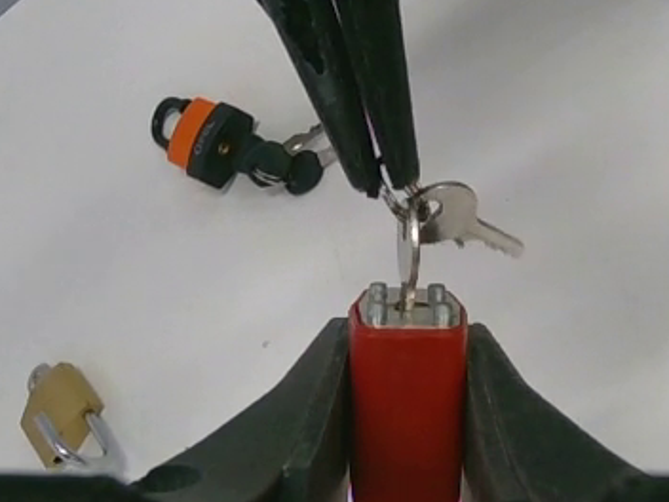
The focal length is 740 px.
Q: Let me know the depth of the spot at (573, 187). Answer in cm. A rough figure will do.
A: 31
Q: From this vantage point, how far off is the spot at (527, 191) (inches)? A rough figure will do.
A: 13
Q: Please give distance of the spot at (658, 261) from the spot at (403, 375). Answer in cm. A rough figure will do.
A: 21
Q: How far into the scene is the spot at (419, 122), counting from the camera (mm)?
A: 365
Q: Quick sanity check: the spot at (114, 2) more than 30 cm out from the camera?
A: yes
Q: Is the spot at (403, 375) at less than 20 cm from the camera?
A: yes
